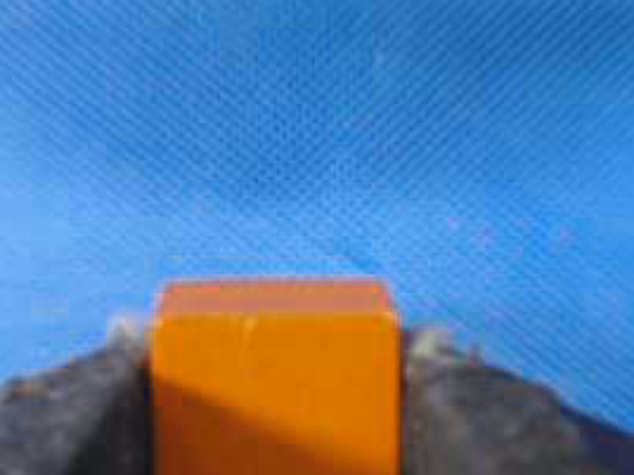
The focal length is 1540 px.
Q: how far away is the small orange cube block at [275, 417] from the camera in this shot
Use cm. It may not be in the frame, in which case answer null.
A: 15.2 cm
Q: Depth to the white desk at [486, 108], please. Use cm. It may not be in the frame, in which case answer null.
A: null
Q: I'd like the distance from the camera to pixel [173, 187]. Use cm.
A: 22.0 cm
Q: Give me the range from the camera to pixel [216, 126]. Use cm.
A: 21.9 cm
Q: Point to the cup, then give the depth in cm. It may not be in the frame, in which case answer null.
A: null
